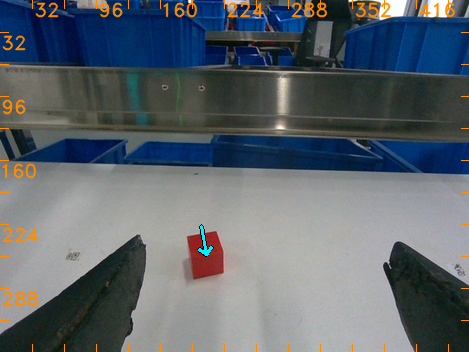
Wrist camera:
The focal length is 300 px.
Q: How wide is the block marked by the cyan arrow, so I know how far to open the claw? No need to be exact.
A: approx. 4 centimetres
